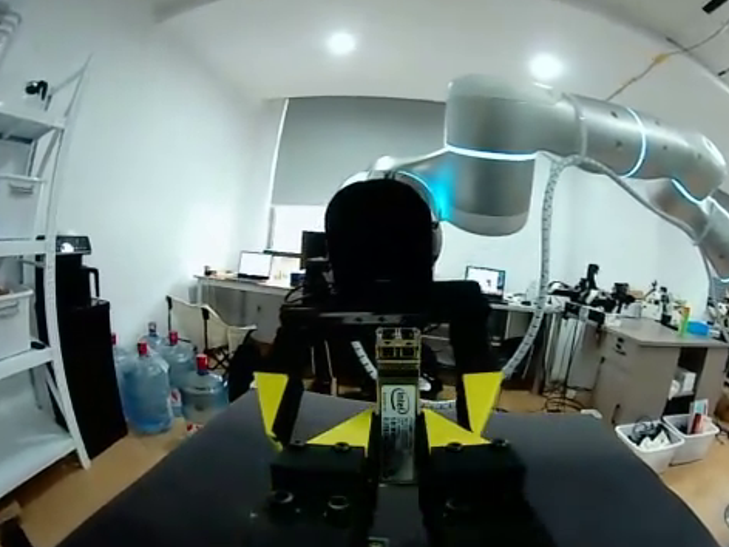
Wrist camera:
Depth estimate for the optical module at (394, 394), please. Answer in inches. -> 4 inches
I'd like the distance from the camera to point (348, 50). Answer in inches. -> 81 inches
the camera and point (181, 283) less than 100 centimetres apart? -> Nope
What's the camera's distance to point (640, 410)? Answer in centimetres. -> 125 centimetres
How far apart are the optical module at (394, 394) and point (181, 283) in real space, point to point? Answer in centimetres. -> 265 centimetres
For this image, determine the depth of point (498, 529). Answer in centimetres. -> 5 centimetres
